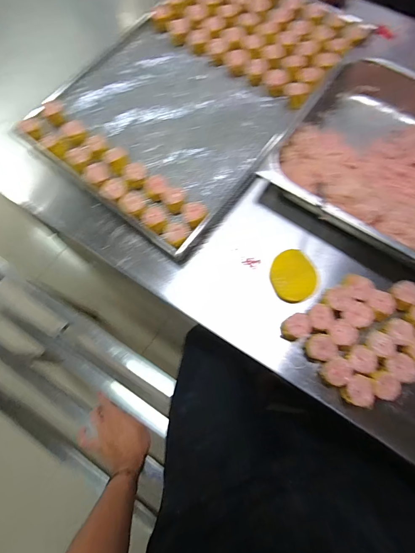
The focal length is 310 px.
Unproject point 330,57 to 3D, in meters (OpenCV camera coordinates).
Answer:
(0.236, -0.420, 0.588)

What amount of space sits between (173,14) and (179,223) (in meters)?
0.495

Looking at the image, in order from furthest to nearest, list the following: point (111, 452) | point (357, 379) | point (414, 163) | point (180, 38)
point (180, 38) → point (111, 452) → point (414, 163) → point (357, 379)

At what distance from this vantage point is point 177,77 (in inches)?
25.25

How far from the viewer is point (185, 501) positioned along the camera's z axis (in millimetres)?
446

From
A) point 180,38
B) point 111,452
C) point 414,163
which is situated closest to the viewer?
point 414,163

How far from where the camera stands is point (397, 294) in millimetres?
467

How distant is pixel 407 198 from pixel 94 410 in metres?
0.701

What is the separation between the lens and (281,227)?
0.543 metres

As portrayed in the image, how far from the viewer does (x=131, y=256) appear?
1.688 feet

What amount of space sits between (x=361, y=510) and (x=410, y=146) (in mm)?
583

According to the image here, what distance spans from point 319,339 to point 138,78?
2.047ft

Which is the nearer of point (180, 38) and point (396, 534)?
point (396, 534)

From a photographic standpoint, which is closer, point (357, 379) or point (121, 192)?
point (357, 379)

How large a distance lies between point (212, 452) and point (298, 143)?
0.530m

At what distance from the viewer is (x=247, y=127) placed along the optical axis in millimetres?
586

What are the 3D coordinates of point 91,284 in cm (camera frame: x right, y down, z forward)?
(-54.3, 3.8, 142.8)

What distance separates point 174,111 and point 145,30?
0.221 metres

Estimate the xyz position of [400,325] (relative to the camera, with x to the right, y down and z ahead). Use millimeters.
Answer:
(275, 69, 436)

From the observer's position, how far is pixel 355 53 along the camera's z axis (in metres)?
0.603

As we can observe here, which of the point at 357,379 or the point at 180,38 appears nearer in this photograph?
the point at 357,379

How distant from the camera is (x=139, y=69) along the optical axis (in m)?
0.644

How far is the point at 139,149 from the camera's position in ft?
1.873
